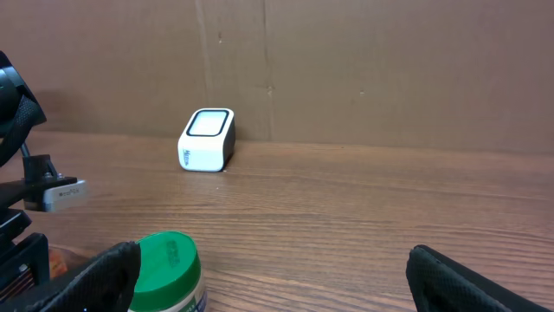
**What's the horizontal offset of the green-lidded jar from the tool tip in this view? A rough figure will do.**
left 8 centimeters

**Let me know the depth of the green-lidded jar. A rough figure will do.**
approx. 21 centimeters

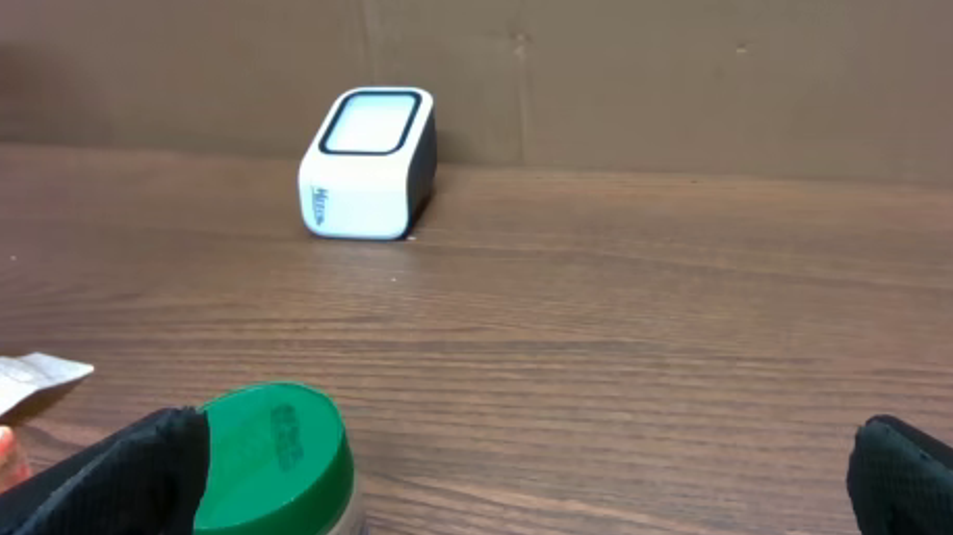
**What's the horizontal offset of the green-lidded jar from the tool tip in this view? A rough figure will do.**
left 8 centimeters

**Let me know the depth of the green-lidded jar. A rough figure will do.**
approx. 21 centimeters

